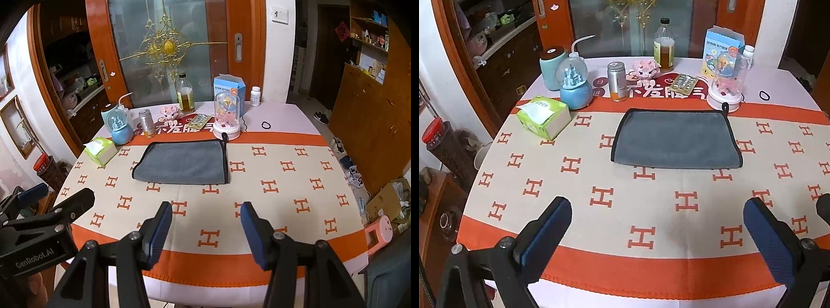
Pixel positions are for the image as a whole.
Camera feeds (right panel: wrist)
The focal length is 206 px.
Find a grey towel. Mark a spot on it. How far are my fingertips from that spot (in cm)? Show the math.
Where the fingertips would meet: pixel (654, 194), depth ≈ 13.1 cm
Grey towel: pixel (677, 140), depth ≈ 49.3 cm
Forward = object depth − fingertip depth = 49.3 − 13.1 = 36.2 cm
Right of the fingertips ≈ 5.2 cm
Down from the fingertips ≈ -3.7 cm
Distance = √(forward² + right² + down²) = √(36.2² + 5.2² + (-3.7)²) = 36.8 cm
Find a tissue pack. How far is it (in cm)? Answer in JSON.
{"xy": [543, 116], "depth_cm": 47.0}
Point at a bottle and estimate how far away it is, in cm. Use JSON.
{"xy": [664, 49], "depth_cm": 65.4}
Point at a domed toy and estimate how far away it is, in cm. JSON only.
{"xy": [727, 84], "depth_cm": 53.5}
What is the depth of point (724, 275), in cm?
29.9
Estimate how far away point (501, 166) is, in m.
0.439
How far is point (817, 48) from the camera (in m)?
2.038
